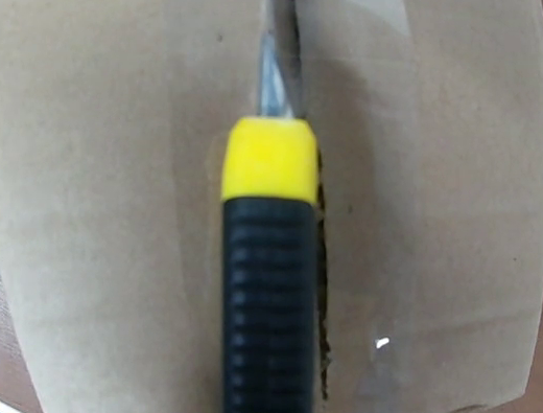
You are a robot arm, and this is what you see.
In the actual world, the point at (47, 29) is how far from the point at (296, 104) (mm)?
48 mm.

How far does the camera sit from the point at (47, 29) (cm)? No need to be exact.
7 cm.

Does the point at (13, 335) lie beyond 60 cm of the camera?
No.

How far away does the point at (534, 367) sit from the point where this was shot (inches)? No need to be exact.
12 in.

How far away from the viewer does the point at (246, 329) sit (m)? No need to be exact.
0.06 m.

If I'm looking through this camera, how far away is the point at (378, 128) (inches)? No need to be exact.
3 in.

